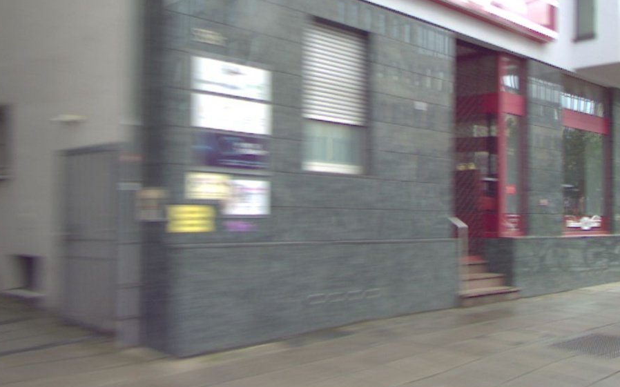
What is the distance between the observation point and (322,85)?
27.4ft

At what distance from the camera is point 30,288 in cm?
908

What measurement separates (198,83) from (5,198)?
428cm

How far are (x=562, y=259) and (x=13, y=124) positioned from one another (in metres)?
9.22

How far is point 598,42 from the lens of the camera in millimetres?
12917

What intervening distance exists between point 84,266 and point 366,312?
3.40 m

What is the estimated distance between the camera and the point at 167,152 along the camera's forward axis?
6.62 metres

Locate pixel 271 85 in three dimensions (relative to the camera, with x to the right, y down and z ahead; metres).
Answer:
(-0.43, -1.15, 7.54)

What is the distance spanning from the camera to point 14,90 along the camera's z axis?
30.3ft

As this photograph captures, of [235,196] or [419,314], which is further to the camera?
[419,314]

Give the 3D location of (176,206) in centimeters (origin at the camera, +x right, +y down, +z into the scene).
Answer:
(-130, 12, 655)

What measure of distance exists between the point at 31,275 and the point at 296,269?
4028mm

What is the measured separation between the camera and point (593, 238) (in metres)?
13.2

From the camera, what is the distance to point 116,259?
717cm

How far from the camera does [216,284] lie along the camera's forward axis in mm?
6728

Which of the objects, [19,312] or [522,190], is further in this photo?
[522,190]

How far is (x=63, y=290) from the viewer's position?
778 centimetres

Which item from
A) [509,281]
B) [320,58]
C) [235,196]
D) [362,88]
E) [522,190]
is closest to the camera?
[235,196]

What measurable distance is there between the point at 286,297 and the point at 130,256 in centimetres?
174

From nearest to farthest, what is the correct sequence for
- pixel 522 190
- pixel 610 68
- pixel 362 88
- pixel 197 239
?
1. pixel 197 239
2. pixel 362 88
3. pixel 522 190
4. pixel 610 68

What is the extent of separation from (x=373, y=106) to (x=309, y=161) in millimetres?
1426

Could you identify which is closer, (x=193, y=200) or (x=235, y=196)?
(x=193, y=200)

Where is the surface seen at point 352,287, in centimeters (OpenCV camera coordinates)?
(49, 108, 825)
